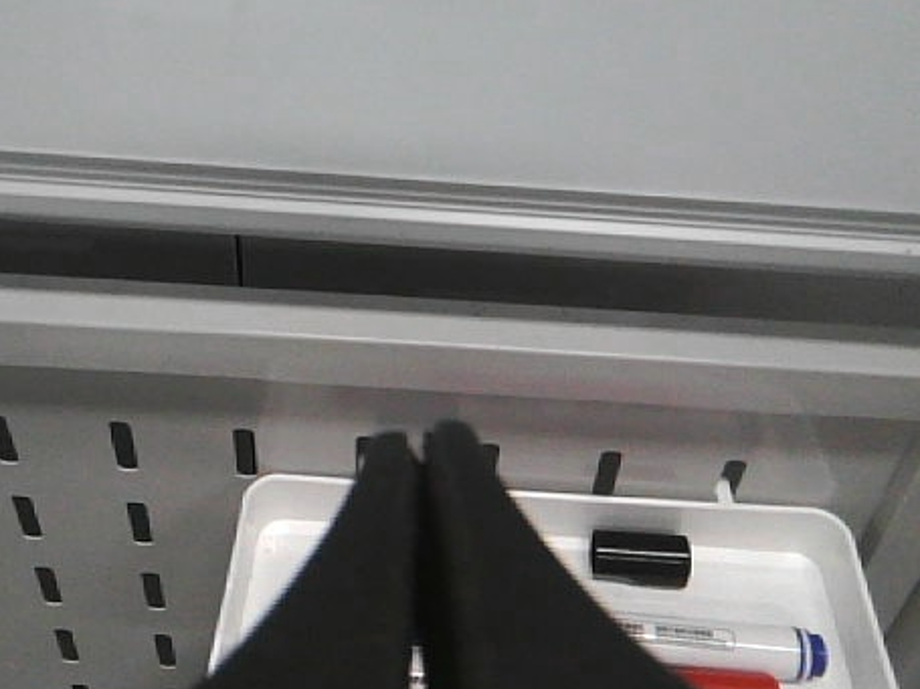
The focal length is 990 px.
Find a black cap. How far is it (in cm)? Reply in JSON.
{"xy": [641, 554], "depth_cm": 33.0}
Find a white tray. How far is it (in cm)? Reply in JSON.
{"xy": [823, 546], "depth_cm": 33.0}
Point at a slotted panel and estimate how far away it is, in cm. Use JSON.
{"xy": [77, 538], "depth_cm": 37.5}
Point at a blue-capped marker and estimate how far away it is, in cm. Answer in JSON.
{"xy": [722, 645], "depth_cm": 30.5}
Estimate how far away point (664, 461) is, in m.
0.331
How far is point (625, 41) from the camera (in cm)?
23.4
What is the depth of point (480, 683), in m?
0.066
